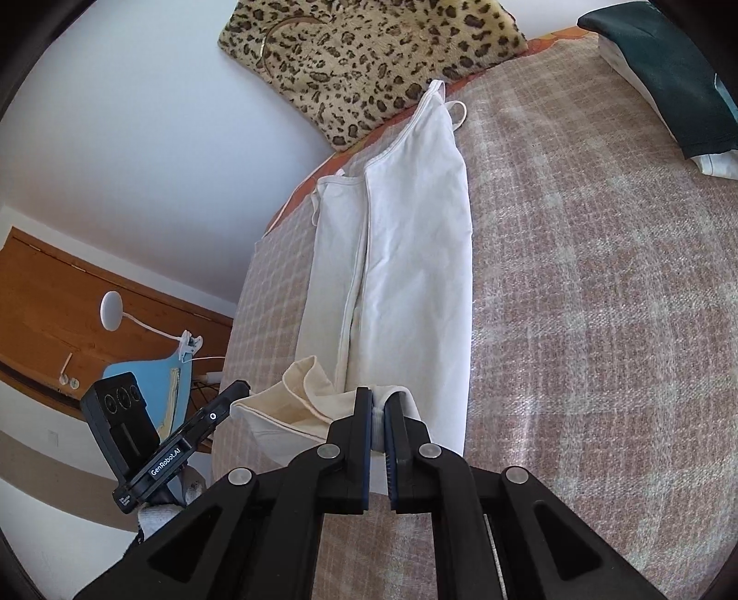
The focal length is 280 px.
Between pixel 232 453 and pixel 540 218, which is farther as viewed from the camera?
pixel 232 453

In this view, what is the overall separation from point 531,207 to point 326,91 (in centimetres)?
38.9

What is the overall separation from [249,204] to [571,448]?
922 mm

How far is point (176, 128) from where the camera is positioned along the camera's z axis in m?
0.452

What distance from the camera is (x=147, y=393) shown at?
76.7cm

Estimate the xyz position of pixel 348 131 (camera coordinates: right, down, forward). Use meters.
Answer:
(-0.038, -0.304, 0.385)

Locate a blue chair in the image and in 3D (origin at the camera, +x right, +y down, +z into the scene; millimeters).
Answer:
(152, 383), at (-816, 237, 802)

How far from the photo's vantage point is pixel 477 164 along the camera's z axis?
0.192 metres

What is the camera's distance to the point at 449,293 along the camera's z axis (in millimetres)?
174

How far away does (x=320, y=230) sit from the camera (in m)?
0.331

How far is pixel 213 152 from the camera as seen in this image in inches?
21.74

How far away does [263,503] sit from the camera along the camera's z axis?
0.206 ft

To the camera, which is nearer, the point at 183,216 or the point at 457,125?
the point at 457,125

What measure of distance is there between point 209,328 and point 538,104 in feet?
6.031

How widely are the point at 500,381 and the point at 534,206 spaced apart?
109 mm

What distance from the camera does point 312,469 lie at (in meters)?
0.071

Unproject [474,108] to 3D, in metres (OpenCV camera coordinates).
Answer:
(0.102, -0.211, 0.211)

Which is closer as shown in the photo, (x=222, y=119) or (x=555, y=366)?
(x=555, y=366)
